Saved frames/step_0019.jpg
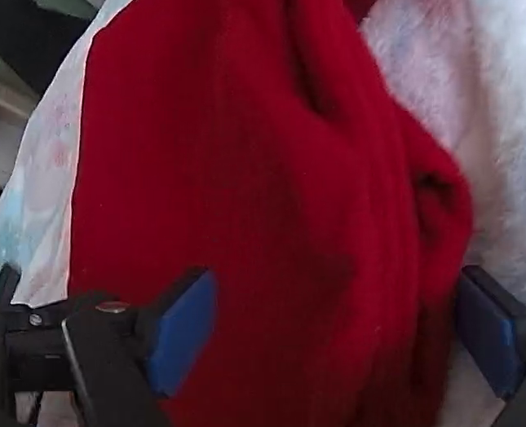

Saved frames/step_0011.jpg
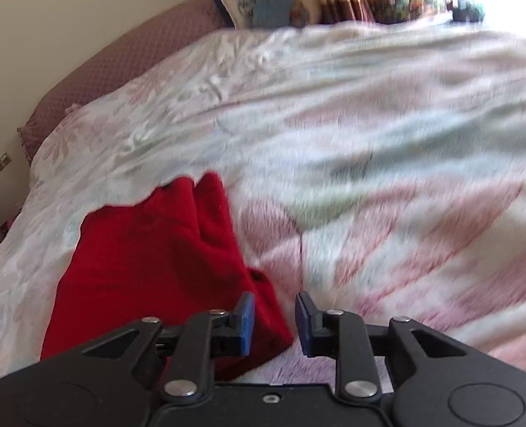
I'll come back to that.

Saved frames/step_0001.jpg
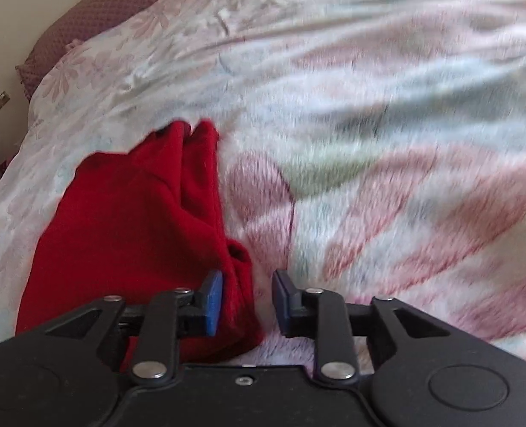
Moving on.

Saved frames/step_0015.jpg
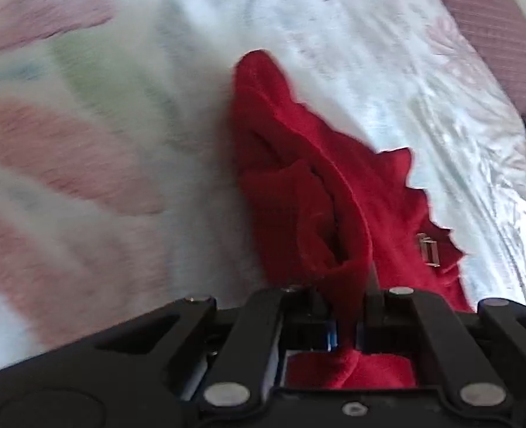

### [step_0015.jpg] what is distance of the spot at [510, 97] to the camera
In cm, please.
180.2 cm

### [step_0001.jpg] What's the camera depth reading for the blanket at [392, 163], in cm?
19.2 cm

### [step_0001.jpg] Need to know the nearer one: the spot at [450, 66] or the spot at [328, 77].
the spot at [450, 66]

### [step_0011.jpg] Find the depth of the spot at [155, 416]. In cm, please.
4.6 cm

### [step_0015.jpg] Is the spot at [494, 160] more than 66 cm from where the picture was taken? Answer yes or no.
yes

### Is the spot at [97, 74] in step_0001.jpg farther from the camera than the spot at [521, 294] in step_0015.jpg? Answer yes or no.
yes

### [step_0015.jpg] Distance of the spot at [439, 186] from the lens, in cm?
62.1 cm

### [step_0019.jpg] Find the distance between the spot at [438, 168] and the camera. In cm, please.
13.5 cm

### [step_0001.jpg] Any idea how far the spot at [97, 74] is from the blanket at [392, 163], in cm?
156.5 cm

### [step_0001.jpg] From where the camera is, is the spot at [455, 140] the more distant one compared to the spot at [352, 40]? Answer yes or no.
no

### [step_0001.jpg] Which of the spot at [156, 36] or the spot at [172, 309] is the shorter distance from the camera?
the spot at [172, 309]

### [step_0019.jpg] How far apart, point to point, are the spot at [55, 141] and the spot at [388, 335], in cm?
57.5 cm

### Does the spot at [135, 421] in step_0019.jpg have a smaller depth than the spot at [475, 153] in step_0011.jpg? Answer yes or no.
yes

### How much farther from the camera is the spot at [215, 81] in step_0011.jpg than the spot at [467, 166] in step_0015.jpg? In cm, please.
18.5 cm

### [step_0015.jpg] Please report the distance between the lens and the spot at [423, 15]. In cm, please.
142.3 cm

